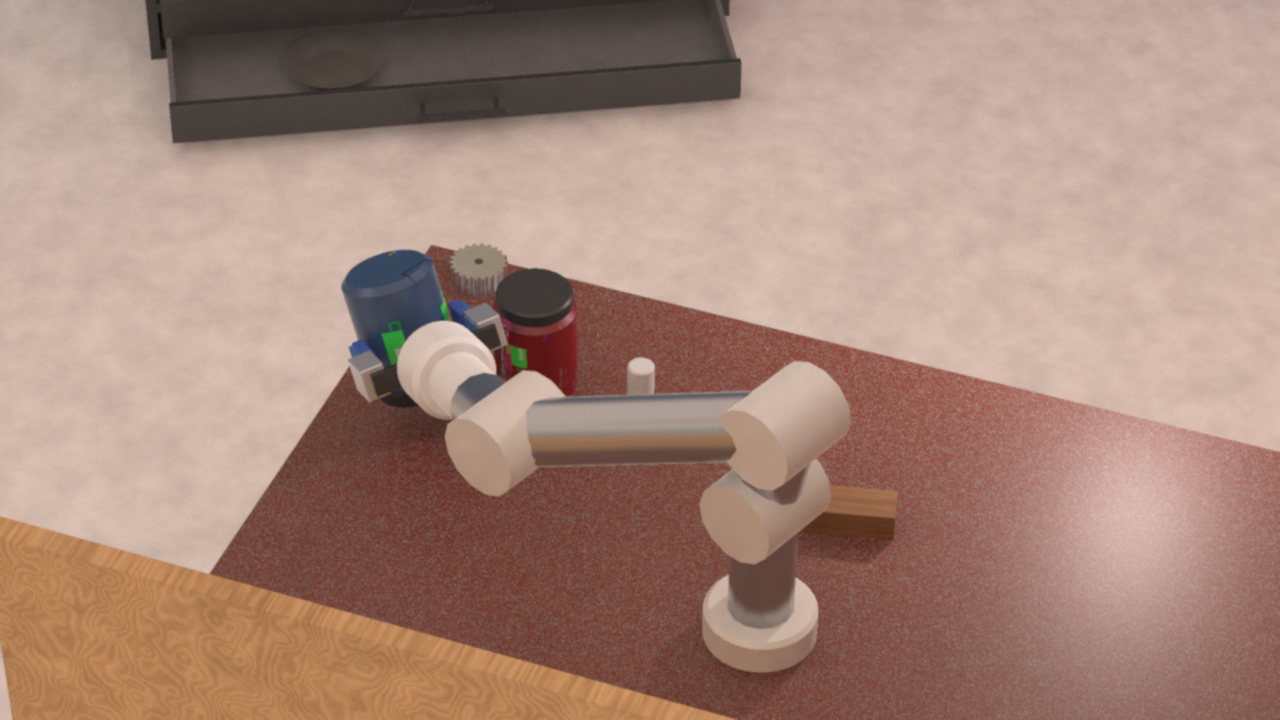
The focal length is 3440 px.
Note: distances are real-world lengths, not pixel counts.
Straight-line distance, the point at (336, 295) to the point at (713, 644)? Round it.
~1.9 m.
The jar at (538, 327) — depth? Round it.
~3.1 m.
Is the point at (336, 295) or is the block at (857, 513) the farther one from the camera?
The point at (336, 295).
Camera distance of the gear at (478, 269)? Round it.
~3.3 m.
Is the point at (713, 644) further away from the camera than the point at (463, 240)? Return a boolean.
False
